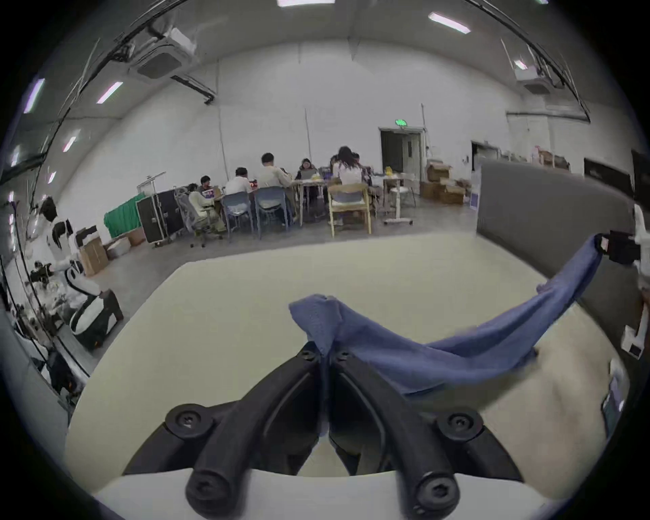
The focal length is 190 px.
**Between the surface at (309, 236) and the surface at (278, 139), which is further from where the shot was taken? Tell me briefly.**
My answer is the surface at (278, 139).

**How far into the scene is the surface at (251, 274), counting from the camera? Tell me briefly.**
2.9 feet or so.

**For the log: distance between the surface at (251, 274) and the surface at (278, 139)? Tell me briefly.**
Straight line: 17.4 feet.

**What is the depth value of the surface at (301, 103)? Tell me briefly.**
The camera is 14.0 feet from the surface at (301, 103).

**At what distance from the camera does the surface at (447, 234) appear? Tell me briefly.**
Estimated at 3.5 feet.

**What's the z-distance of the surface at (219, 149) from the camera? Tell me briefly.**
About 15.2 feet from the camera.

**how far between the surface at (309, 236) and the surface at (447, 234)
Tell me briefly.**
It's about 6.6 feet.

